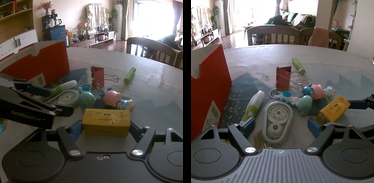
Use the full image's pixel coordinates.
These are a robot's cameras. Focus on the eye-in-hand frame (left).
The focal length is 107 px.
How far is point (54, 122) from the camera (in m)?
0.187
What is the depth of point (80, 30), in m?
2.761
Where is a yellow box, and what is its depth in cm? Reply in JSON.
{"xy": [106, 121], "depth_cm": 13.2}
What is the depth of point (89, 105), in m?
0.194
